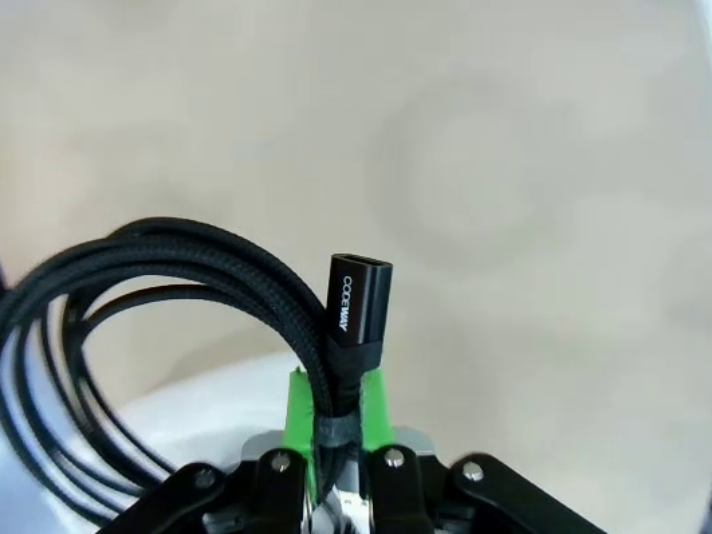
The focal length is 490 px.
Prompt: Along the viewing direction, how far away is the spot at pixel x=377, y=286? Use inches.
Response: Around 5 in.

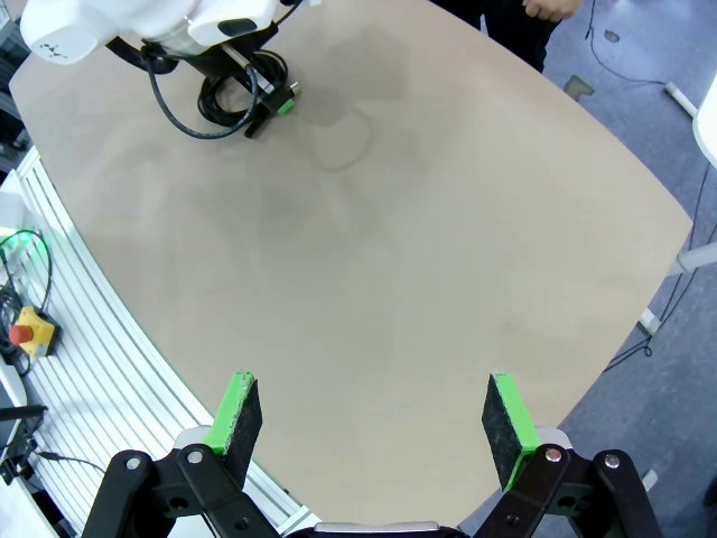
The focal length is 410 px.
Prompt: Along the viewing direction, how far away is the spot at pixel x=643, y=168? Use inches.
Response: Around 17 in.

